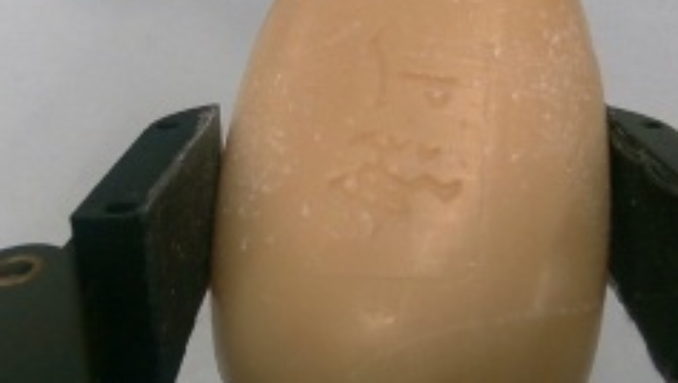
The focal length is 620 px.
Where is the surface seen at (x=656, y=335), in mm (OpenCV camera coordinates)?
(43, 20, 83)

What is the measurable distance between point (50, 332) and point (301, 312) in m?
0.03

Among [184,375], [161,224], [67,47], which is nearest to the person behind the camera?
[161,224]

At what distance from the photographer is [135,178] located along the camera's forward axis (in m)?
0.08

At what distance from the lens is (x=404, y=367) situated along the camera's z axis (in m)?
0.07

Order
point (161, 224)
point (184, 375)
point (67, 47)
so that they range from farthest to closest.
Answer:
point (67, 47) > point (184, 375) > point (161, 224)

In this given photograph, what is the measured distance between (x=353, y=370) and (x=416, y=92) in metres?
0.04

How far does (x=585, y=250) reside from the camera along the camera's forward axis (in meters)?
0.08

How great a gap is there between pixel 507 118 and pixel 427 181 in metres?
0.01

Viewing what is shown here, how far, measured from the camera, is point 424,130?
0.08 metres

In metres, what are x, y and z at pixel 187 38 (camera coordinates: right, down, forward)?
(-0.052, -0.053, 0.213)

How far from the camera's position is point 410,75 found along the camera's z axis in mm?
84

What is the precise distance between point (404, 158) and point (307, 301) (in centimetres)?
2.2

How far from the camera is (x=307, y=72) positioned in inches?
3.53

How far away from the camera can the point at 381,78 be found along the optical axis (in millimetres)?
85

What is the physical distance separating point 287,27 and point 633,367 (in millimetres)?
144

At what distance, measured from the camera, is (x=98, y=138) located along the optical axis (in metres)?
0.21

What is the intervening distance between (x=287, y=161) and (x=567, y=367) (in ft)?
0.15

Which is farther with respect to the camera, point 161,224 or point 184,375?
point 184,375

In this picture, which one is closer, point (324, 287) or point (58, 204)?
point (324, 287)

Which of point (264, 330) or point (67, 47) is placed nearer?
point (264, 330)

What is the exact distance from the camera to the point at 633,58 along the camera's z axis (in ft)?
0.64

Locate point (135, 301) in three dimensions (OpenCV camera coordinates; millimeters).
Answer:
(-24, 13, 76)
